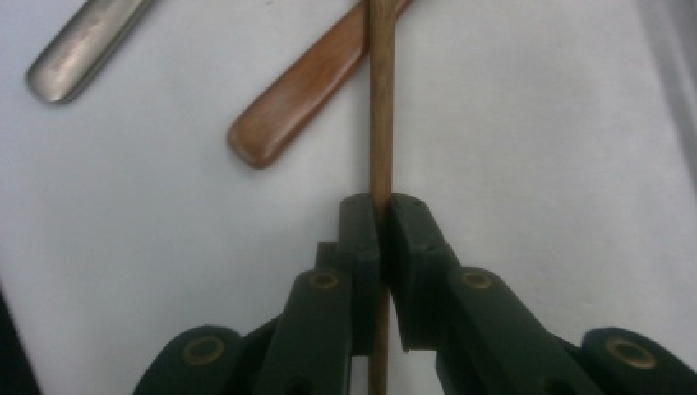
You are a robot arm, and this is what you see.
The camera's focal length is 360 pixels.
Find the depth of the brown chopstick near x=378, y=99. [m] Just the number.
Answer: 0.093
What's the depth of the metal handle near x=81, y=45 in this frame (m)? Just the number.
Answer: 0.100
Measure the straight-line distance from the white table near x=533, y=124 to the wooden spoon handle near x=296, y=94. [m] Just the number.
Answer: 0.079
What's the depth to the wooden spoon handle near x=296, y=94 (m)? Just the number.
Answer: 0.104
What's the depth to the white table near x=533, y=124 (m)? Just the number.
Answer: 0.120
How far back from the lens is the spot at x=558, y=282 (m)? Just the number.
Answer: 0.121
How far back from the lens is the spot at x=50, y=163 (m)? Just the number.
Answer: 0.102
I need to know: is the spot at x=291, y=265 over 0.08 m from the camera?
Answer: Yep
